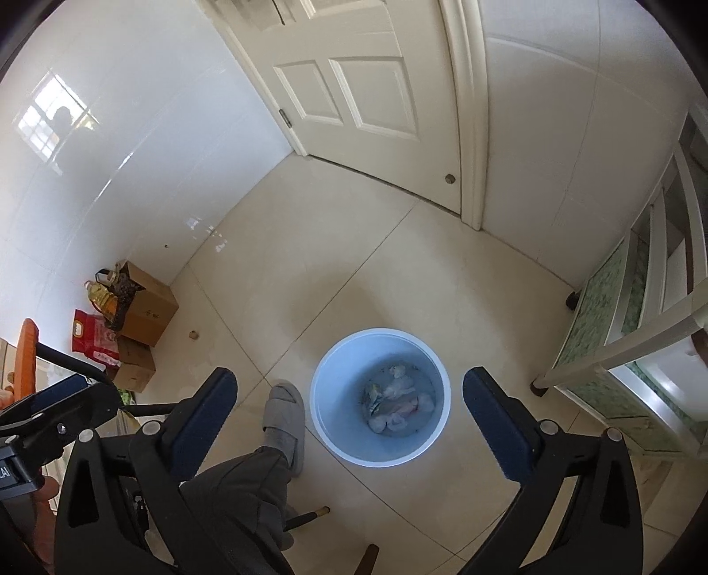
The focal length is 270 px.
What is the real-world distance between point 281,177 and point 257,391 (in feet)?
3.26

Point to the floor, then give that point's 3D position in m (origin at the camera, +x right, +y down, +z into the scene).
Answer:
(354, 274), at (0.025, -0.054, 0.891)

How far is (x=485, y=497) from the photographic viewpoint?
49.0cm

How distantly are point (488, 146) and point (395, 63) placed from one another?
0.977ft

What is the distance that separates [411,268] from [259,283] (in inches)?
22.04

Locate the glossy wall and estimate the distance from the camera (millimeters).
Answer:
(132, 185), 823 millimeters

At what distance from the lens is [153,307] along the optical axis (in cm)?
98.8

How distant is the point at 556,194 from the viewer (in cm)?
45.6

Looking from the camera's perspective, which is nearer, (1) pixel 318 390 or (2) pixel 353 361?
(1) pixel 318 390

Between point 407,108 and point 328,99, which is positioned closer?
point 407,108

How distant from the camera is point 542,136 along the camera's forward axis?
1.205ft

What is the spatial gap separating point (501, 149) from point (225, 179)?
1.17 metres

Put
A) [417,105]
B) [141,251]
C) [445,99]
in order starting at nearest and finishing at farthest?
[445,99] < [417,105] < [141,251]

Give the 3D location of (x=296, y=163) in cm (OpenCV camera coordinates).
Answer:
(-25.7, -64.5, 126.2)

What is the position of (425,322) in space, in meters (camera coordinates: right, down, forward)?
(0.224, 0.090, 0.752)

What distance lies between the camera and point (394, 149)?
804 mm

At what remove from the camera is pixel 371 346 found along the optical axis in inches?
21.52

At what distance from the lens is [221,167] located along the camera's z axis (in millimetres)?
1105

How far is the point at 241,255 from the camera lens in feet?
3.60
